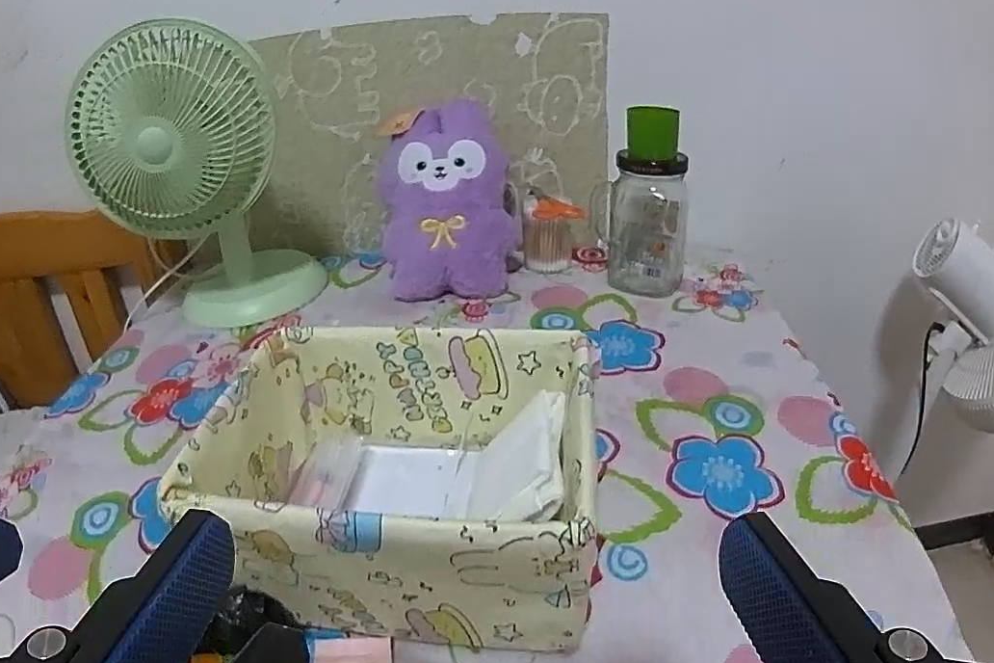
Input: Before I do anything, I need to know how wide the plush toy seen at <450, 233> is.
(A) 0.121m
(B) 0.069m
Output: A
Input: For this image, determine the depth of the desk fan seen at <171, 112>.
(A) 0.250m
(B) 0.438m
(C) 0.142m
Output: B
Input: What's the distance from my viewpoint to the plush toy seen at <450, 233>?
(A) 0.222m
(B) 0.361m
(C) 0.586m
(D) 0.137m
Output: C
